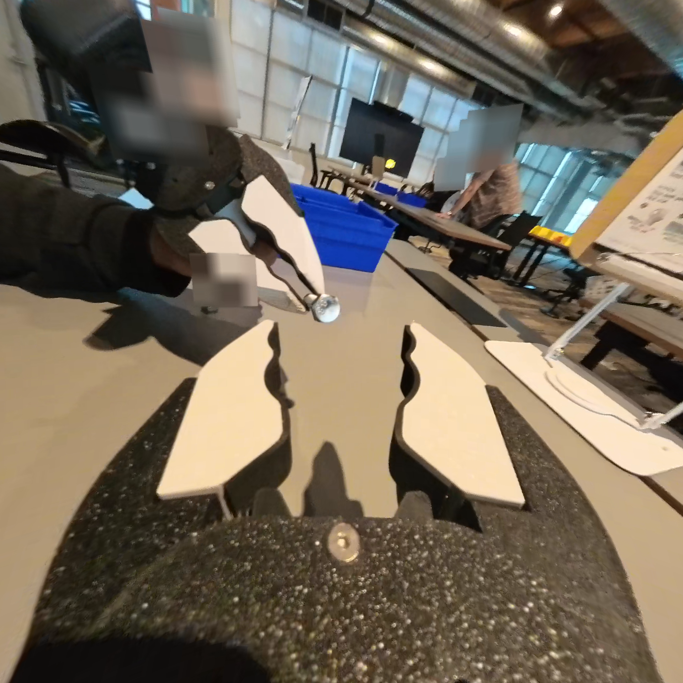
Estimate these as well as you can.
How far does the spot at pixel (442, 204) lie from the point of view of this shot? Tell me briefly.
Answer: The spot at pixel (442, 204) is at a depth of 377.0cm.
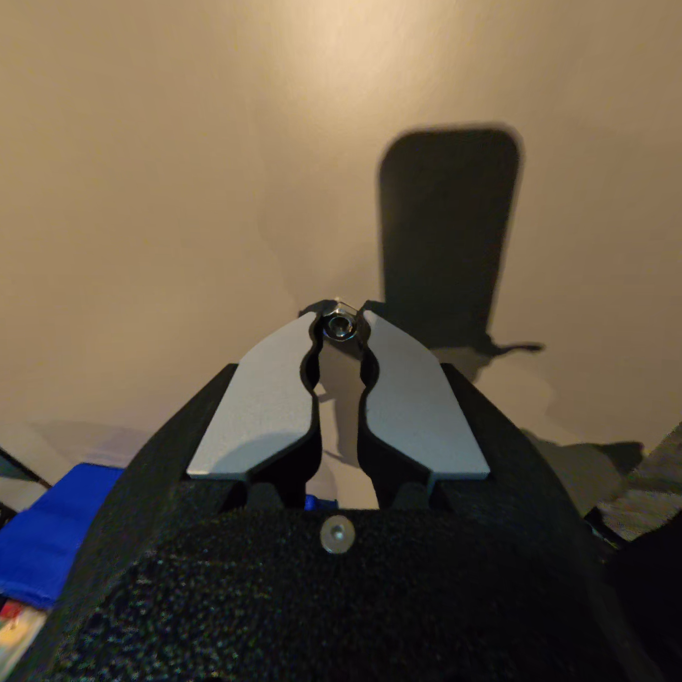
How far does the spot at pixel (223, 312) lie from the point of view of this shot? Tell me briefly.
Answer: The spot at pixel (223, 312) is at a depth of 15.7cm.
